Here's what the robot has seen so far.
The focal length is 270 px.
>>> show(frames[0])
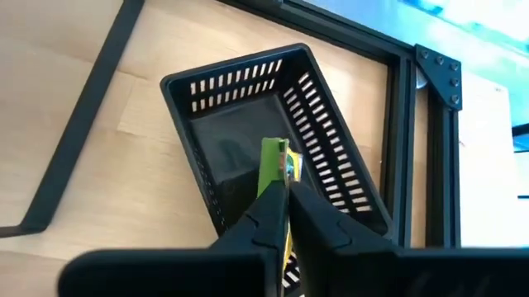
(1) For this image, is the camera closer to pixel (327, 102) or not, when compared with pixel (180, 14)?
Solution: Yes
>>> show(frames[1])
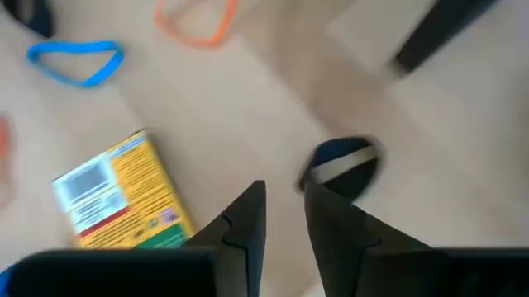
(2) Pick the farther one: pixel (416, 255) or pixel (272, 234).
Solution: Pixel (272, 234)
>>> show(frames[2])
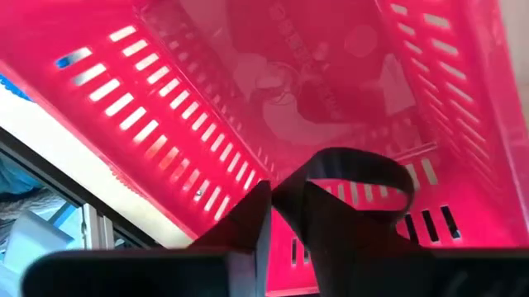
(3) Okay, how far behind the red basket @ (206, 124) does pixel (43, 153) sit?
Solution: 6.8 cm
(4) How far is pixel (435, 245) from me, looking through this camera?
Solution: 10.2 cm
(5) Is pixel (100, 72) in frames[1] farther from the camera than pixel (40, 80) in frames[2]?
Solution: Yes
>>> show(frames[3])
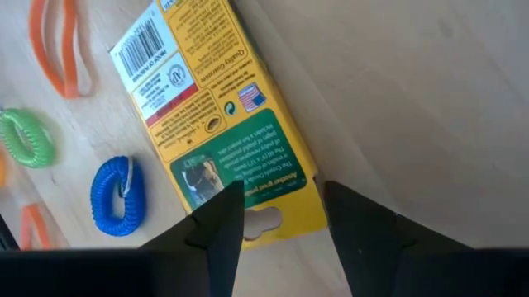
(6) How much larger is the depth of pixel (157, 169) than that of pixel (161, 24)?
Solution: 3.7 cm
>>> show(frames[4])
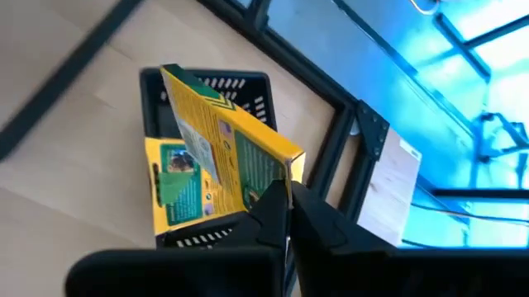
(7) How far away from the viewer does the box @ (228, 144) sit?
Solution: 12.5 cm
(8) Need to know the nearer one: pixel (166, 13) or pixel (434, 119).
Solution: Pixel (166, 13)
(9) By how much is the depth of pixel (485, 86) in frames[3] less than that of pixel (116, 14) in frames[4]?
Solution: 17.5 cm
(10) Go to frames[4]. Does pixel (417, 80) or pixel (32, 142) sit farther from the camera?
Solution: Pixel (417, 80)
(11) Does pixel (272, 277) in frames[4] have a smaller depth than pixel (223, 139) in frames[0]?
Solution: Yes
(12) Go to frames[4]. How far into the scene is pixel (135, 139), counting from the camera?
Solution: 24.4 cm
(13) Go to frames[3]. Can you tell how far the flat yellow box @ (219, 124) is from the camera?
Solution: 10.7 cm
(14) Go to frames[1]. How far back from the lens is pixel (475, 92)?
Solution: 16.7 cm
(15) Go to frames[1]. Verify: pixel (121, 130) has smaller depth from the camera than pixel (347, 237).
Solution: No
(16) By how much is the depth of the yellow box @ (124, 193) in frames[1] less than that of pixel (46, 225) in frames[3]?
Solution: 4.9 cm
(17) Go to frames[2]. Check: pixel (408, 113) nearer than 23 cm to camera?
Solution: Yes
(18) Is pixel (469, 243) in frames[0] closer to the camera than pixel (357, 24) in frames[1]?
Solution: No
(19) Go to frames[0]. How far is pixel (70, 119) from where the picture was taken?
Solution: 19.6 cm
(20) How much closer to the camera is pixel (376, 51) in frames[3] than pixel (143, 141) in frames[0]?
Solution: 12.1 cm
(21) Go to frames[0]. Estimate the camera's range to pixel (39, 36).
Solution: 20.5 cm
